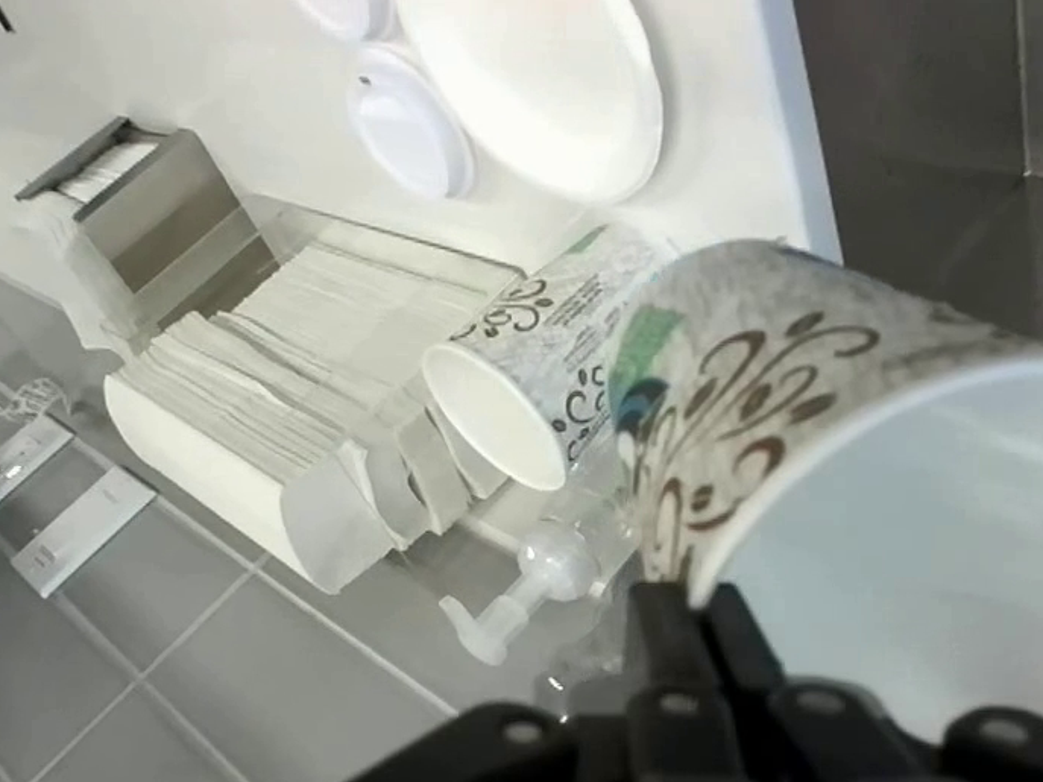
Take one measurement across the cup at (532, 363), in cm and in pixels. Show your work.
Actual span ≈ 12.4 cm
Edge pixels: (473, 446), (631, 229)
Span in pixels = √((631 − 473)² + (446 − 229)²) = 268 px
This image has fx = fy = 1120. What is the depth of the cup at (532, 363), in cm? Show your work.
Distance = focal length × actual span ÷ span in pixels = 1120 × 12.4 ÷ 268 = 51.8 cm
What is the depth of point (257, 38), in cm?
65.3
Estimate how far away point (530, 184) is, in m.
0.529
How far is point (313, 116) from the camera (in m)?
0.674
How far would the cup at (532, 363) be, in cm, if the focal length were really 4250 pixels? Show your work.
Distance = focal length × actual span ÷ span in pixels = 4250 × 12.4 ÷ 268 = 196.6 cm
